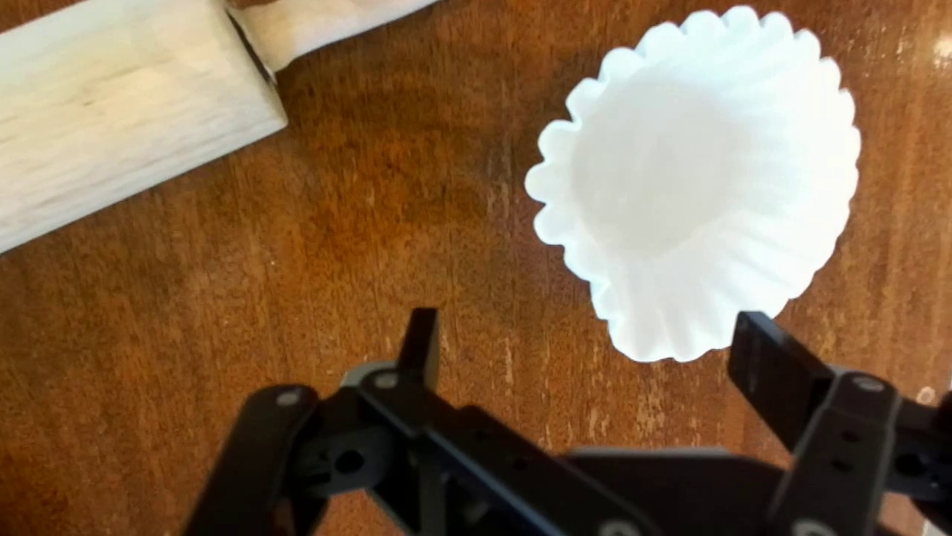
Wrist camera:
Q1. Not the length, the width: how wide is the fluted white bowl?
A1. 13 cm

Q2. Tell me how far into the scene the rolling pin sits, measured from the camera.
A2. 16 cm

